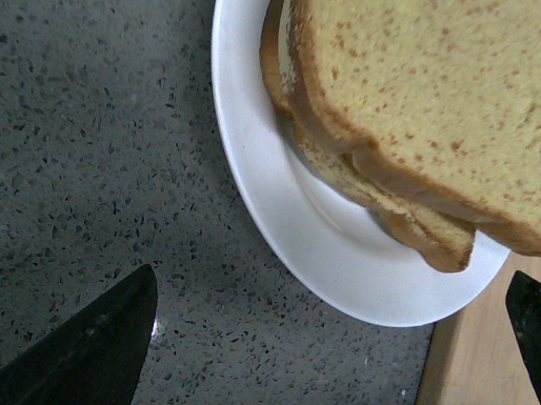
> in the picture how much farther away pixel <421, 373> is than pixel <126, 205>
Roughly 7.9 centimetres.
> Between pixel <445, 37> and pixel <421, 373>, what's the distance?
Roughly 17.4 centimetres.
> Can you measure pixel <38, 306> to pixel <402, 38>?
Roughly 13.9 centimetres.
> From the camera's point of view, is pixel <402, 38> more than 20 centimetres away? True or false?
False.
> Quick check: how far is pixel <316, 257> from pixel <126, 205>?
Roughly 6.9 centimetres.
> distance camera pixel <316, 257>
Roughly 15.3 centimetres.
